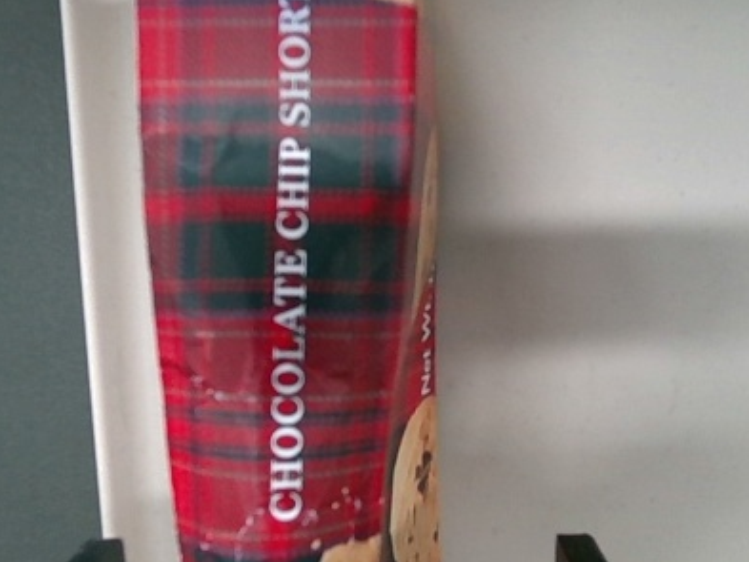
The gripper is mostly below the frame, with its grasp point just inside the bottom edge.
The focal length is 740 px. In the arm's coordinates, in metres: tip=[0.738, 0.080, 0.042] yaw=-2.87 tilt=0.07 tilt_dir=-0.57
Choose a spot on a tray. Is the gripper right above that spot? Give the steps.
Tray: pixel (728, 313)
Where the gripper would land: (335, 539)
Gap right in the picture ≈ 0.098 m
Gap up in the picture ≈ 0.045 m
Picture right, in the arm's axes = (cos(yaw), sin(yaw)) = (cos(-2.87), sin(-2.87)) = (-0.963, -0.268)
Picture up, in the arm's axes = (-sin(yaw), cos(yaw)) = (0.268, -0.963)
Move = gap right * picture right + gap up * picture up = 0.098 * (-0.963, -0.268) + 0.045 * (0.268, -0.963) = (-0.082, -0.070) m
Target = tip + move = (0.738, 0.080) + (-0.082, -0.070) = (0.656, 0.010) m
Distance to move = sqrt((-0.082)^2 + (-0.070)^2) = 0.108 m
Lined up (within 0.02 m)? 0.108 >= 0.02, so no
